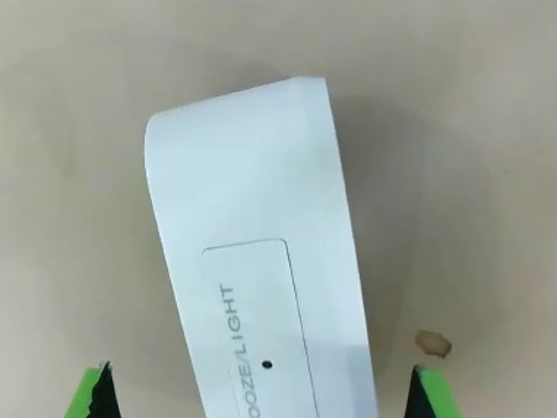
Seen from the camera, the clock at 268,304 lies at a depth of 0.127 m.
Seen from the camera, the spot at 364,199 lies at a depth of 0.193 m.
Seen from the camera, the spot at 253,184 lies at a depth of 0.122 m.
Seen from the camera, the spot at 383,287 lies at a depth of 0.199 m.
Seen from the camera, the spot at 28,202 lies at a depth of 0.202 m.
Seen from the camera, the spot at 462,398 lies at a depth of 0.207 m.
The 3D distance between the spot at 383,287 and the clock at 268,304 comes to 0.084 m.
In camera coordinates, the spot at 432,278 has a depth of 0.197 m.
